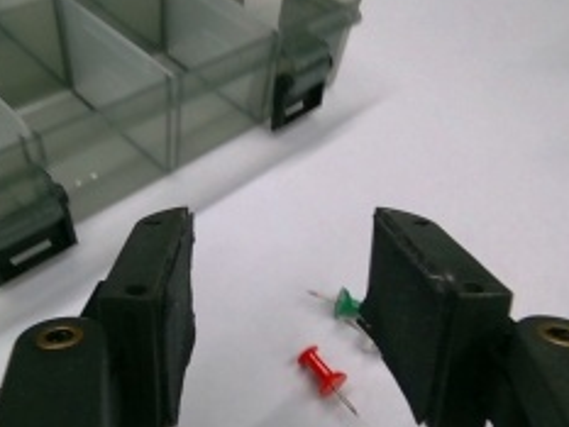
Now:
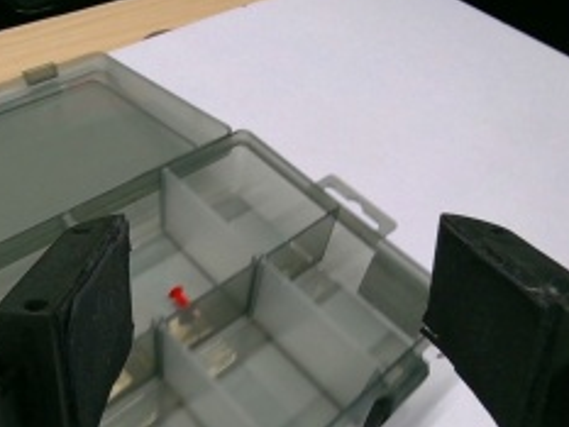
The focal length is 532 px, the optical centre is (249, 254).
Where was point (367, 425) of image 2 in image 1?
[273, 124]
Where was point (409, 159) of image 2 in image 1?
out of view
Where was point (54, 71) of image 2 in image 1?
out of view
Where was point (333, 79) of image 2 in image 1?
out of view
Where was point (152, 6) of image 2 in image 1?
out of view
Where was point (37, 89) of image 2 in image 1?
out of view
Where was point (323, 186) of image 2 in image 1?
out of view
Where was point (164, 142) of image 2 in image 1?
out of view
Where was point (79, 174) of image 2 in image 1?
out of view
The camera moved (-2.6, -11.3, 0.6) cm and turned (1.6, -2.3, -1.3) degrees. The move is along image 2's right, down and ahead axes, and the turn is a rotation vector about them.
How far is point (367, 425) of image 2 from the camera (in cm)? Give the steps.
Match in image 1: (273, 124)
Lens distortion: small
Without the rotation = (273, 124) rotated by (-1.6, 2.3, 1.3) degrees = (297, 140)
Shift in y = 140 - 425 = -285 px
Pixels from centre = 140 - 254 = -114 px
Depth = (focal length * move down - pixels from centre * move ahead) / shift = (532 * (-11.3) - (-114) * 0.6) / (-285) = (-6011.6 - (-68.4)) / (-285) = -5943.2 / (-285) = 20.9 cm
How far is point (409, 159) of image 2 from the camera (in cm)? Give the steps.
Match in image 1: out of view, so can't triangulate
Depth ~ 32.2 cm
